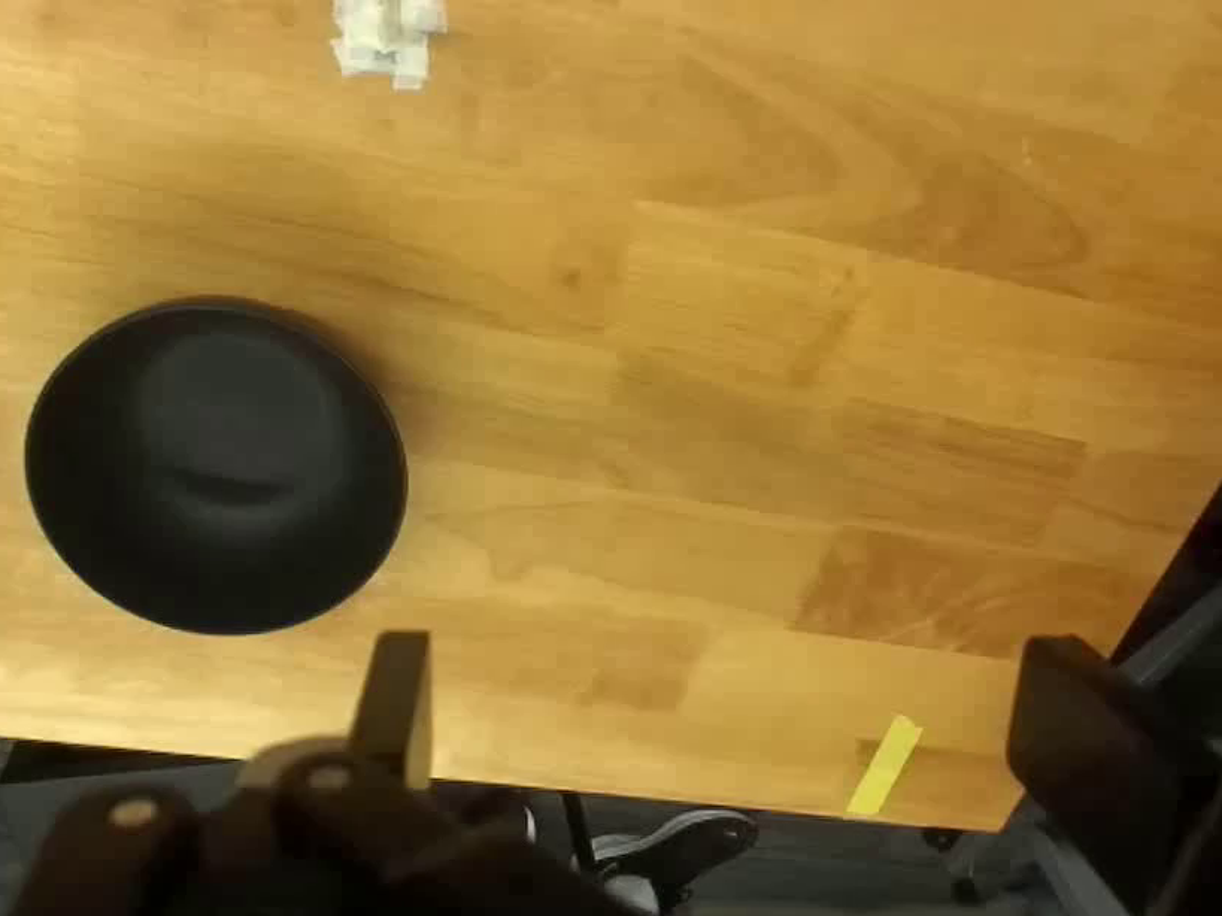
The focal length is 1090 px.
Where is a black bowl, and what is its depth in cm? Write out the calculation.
Position in the image: (214, 445)
Edges: (85, 340), (344, 599)
Span in pixels = sqrt((344 - 85)**2 + (599 - 340)**2) = 366 px
Physical span ~ 17.0 cm
Distance from the camera = focal length * physical span / span in pixels = 1090 * 17.0 / 366 = 50.6 cm
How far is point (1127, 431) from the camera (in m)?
0.619
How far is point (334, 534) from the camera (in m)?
0.560
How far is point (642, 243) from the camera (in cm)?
53.1
